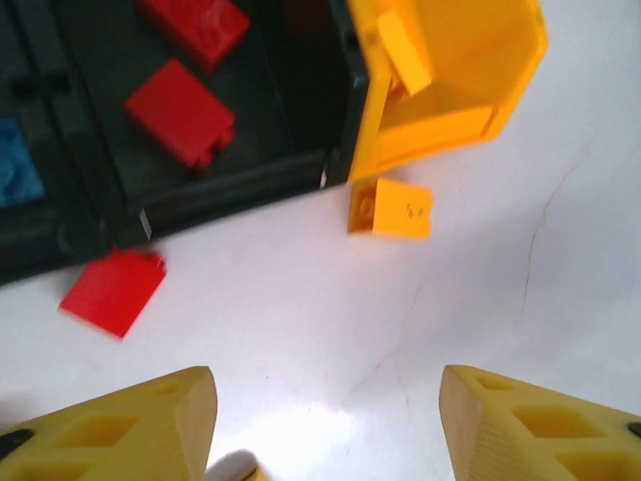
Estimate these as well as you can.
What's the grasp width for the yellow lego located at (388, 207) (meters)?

around 0.031 m

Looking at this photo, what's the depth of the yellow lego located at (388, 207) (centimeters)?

around 22.6 cm

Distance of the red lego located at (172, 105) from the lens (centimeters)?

around 17.8 cm

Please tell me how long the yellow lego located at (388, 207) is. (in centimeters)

around 4.9 cm

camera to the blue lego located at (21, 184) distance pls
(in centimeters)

around 16.6 cm

